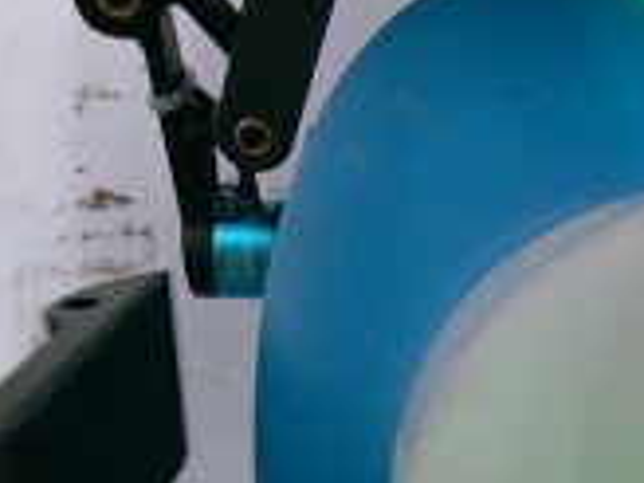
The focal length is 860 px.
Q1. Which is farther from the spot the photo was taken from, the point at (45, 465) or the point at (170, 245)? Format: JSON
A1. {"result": "point at (170, 245)"}

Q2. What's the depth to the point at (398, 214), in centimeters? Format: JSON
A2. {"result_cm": 8.4}

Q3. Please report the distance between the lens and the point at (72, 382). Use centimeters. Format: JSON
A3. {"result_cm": 8.7}

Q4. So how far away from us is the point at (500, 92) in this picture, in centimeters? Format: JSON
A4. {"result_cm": 8.3}

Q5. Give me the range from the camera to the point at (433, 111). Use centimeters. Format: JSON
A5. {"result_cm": 8.5}

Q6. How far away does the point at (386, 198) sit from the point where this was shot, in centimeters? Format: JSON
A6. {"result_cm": 8.5}

